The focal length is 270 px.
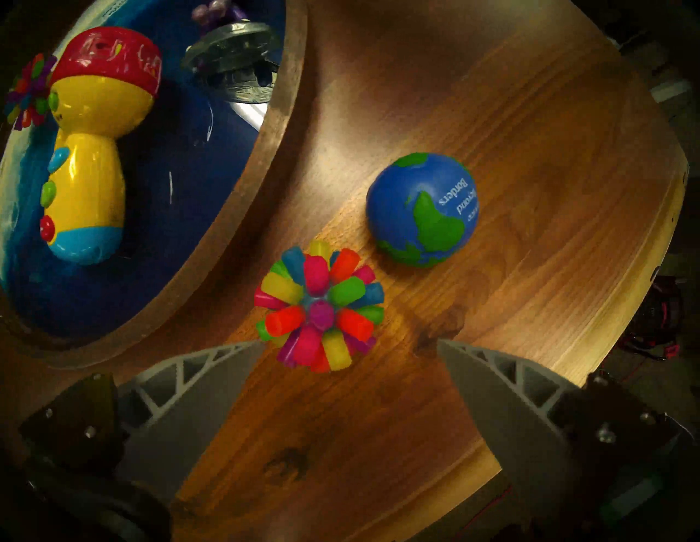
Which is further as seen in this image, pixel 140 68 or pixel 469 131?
pixel 469 131

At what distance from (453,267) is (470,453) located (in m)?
0.159

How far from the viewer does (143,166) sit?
169mm

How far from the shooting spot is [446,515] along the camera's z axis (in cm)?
20.7

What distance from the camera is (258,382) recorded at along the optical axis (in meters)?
0.194

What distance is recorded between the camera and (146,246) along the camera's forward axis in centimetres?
17.3

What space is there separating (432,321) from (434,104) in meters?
0.160

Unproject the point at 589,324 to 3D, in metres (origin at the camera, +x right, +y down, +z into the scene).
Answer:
(0.205, 0.045, 0.197)

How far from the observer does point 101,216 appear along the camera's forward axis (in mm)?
133

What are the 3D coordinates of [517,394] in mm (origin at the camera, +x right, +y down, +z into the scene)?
(44, 32, 64)

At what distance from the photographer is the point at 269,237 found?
0.187m

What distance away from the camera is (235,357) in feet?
0.298

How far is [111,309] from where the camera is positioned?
6.89 inches

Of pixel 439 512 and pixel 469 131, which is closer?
pixel 469 131

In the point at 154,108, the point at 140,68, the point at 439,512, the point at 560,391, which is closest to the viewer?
the point at 560,391

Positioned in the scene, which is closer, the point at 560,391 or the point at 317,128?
the point at 560,391

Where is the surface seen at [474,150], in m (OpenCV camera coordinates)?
(0.093, -0.090, 0.185)

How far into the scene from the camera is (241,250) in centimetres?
18.7

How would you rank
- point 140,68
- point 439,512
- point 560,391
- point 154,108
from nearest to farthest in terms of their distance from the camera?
point 560,391, point 140,68, point 154,108, point 439,512

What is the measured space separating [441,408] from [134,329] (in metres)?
0.222

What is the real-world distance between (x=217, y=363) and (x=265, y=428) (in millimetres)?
152

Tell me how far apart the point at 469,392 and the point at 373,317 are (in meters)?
0.073
